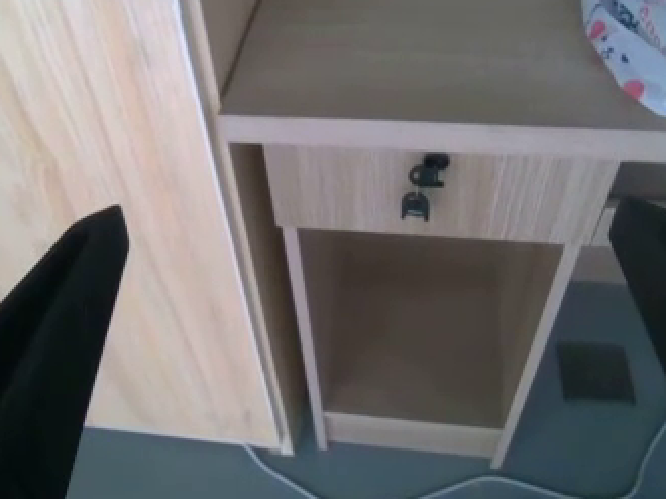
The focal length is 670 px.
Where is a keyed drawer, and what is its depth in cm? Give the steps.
Location: (527, 198)
Opposite edges: (271, 185), (604, 202)
Span in the image = √((604 − 271)² + (202 − 185)²) = 333 px
Real span ≈ 28.1 cm
Distance = focal length × real span ÷ span in the image = 670 × 28.1 ÷ 333 = 56.5 cm
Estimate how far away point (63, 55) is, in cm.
49.7
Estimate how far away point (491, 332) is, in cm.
101.8
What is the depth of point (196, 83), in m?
0.505
